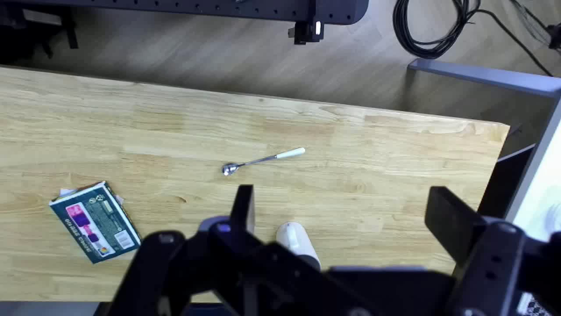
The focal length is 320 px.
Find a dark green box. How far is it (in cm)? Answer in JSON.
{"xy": [97, 222], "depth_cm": 65.1}
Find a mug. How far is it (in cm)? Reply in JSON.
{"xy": [298, 241], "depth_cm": 64.5}
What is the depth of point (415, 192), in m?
0.747
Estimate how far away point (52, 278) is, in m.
0.716
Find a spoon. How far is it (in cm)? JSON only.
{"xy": [263, 159], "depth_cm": 67.3}
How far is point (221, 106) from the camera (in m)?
0.625
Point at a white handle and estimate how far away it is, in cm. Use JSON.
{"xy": [290, 152], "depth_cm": 67.0}
